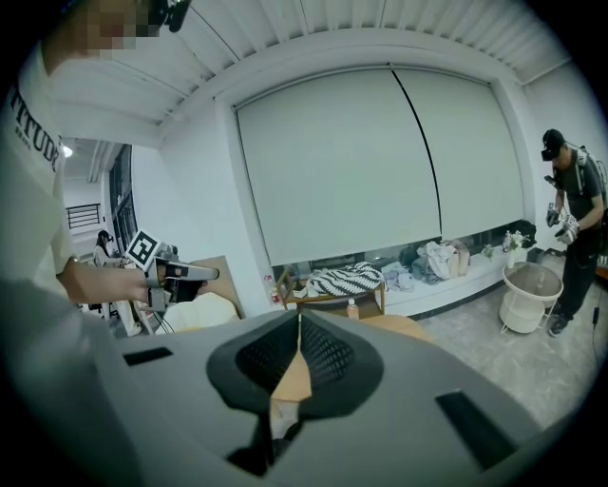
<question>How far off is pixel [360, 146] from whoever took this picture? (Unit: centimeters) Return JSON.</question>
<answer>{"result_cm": 107.1}</answer>
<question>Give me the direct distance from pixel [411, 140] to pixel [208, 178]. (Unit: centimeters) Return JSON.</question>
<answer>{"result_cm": 197.6}</answer>
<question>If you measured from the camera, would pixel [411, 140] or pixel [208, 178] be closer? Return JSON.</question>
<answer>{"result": "pixel [411, 140]"}</answer>
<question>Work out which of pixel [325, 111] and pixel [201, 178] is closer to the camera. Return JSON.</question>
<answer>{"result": "pixel [325, 111]"}</answer>
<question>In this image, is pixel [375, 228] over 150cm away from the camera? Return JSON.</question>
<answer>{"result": false}</answer>
